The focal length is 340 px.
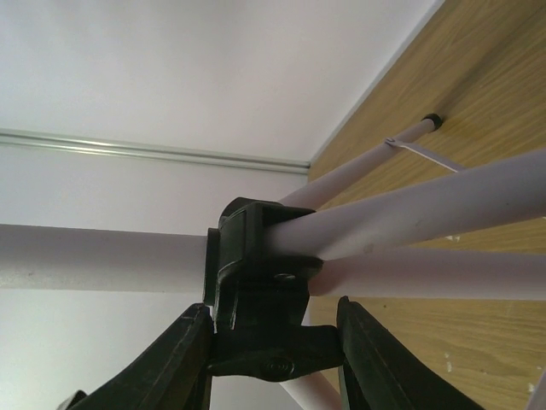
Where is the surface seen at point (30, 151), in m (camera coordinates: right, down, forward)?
(-0.551, -0.123, 0.745)

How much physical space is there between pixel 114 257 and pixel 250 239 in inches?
1.58

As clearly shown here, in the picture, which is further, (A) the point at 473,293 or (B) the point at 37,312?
(B) the point at 37,312

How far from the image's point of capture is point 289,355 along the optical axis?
0.083 metres

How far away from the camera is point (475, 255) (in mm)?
128

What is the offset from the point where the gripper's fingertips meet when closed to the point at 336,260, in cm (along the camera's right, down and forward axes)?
(2.0, -1.5, 1.4)

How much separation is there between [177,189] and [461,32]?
64.7cm

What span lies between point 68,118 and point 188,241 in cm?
72.2

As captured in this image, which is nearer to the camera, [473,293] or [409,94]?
[473,293]

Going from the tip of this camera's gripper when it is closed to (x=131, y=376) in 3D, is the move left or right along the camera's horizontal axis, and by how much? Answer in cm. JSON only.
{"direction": "left", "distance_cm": 2.5}

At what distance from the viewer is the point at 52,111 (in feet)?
2.138

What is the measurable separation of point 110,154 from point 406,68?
66.6cm

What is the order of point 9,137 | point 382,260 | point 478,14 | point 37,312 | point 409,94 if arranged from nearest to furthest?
point 382,260 < point 478,14 < point 409,94 < point 37,312 < point 9,137

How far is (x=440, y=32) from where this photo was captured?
0.370 meters

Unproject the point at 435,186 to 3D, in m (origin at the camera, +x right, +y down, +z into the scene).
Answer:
(0.036, -0.004, 0.073)

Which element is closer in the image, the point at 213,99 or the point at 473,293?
the point at 473,293

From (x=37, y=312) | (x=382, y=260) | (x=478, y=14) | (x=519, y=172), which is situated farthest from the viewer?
(x=37, y=312)

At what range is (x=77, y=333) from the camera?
2.210 feet

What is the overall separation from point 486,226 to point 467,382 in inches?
11.85

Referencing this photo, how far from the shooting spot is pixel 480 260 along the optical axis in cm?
12.7

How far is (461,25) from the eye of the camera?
0.338 meters

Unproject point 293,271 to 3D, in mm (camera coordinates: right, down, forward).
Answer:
(5, 17, 88)

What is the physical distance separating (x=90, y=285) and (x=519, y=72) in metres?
0.334

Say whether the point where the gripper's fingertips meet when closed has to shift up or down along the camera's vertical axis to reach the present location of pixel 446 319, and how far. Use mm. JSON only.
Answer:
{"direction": "down", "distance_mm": 78}

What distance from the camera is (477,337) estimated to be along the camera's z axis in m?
0.289

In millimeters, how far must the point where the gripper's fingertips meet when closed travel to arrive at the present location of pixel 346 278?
30

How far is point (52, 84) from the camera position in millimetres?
570
